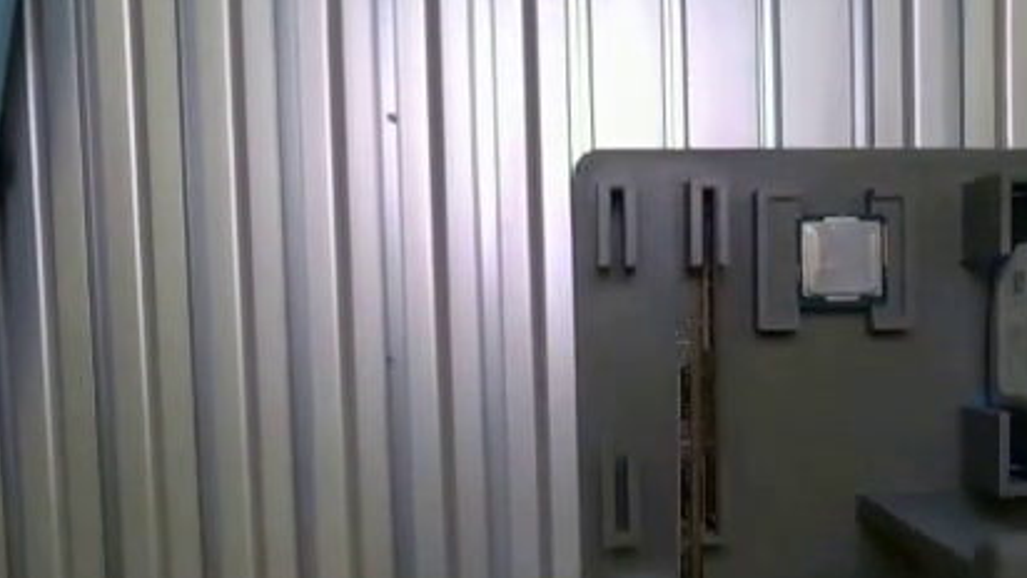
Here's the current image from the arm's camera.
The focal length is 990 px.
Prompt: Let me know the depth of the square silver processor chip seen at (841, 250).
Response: 39.2cm

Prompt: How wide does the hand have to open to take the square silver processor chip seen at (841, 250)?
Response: 3.4cm

